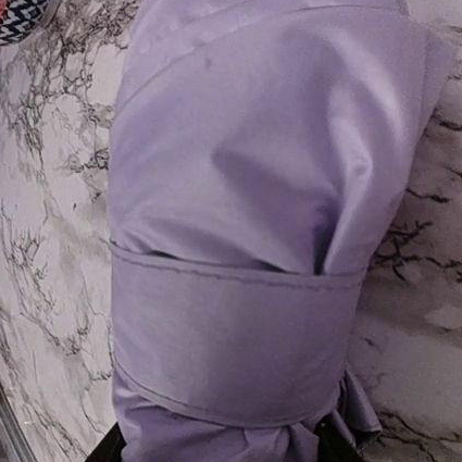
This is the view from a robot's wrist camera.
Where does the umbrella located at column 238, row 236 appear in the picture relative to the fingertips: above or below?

Above.

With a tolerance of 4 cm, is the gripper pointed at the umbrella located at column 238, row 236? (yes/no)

No.

